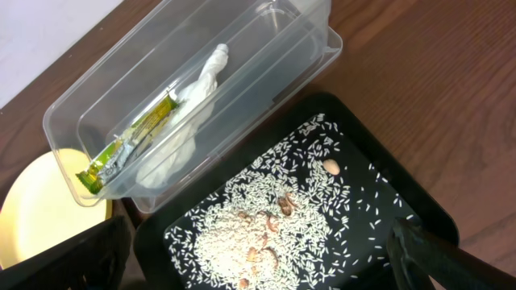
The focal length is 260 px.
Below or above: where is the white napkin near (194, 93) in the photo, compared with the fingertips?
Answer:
The white napkin near (194, 93) appears above the fingertips in the photo.
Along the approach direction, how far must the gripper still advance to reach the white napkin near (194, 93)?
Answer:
About 24.0cm, forward only.
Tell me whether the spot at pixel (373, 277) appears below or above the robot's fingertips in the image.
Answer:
In the image, the spot at pixel (373, 277) is below the robot's fingertips.
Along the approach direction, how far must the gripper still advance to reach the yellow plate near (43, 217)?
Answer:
About 21.8cm, forward only.
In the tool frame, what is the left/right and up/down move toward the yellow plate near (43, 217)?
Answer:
Shift 30.3cm to the left and 17.8cm down.
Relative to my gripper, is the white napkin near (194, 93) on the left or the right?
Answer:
Left, that's it.
